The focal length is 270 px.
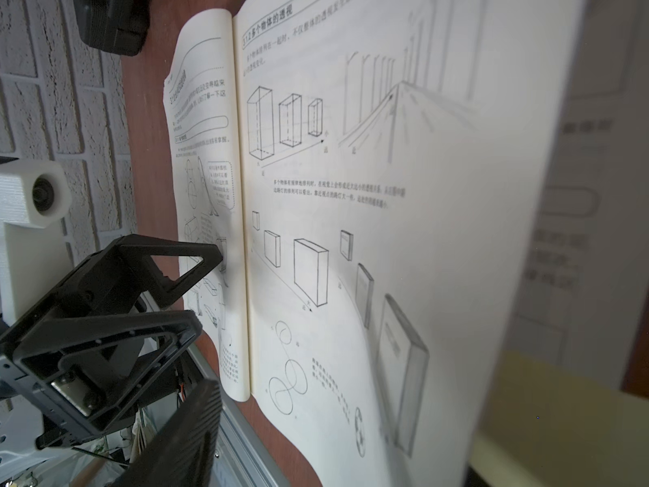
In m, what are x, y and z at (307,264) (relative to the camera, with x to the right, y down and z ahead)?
(-0.010, 0.011, 0.151)

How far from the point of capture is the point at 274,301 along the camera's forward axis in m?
0.181

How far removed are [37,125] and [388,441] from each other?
0.659 metres

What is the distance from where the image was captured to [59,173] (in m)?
0.146

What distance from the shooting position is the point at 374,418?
135 millimetres

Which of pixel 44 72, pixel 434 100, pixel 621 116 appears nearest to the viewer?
pixel 621 116

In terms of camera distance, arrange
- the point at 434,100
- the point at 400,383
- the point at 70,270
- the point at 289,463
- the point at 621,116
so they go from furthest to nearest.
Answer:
the point at 289,463 > the point at 70,270 > the point at 400,383 > the point at 434,100 > the point at 621,116

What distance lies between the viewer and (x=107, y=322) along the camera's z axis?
0.463 feet

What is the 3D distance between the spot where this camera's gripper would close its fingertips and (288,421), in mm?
120

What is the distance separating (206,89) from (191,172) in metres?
0.080

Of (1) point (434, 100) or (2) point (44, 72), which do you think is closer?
(1) point (434, 100)

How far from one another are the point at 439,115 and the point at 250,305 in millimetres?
170

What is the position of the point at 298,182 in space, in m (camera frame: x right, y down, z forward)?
(-0.015, -0.031, 0.146)

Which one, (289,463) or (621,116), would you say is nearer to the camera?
(621,116)

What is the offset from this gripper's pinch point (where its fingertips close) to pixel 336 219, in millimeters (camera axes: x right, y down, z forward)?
(13, -60, 36)

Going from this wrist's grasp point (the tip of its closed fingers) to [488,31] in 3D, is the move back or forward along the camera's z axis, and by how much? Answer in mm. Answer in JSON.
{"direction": "back", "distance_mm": 20}

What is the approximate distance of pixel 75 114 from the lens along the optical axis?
17.89 inches

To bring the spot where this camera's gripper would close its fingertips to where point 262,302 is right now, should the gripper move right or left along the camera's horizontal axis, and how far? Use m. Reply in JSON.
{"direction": "left", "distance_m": 0.037}

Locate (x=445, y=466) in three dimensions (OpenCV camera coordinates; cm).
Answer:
(2.7, 4.6, 6.4)

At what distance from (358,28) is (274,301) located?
0.144 metres

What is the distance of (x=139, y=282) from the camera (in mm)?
201

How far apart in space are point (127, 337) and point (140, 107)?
1.170 ft

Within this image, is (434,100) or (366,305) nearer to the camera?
(434,100)

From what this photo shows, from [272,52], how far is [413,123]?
9.3 cm

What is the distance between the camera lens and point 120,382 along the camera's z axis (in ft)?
0.539

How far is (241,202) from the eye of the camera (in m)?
0.189

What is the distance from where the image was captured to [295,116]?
0.458 ft
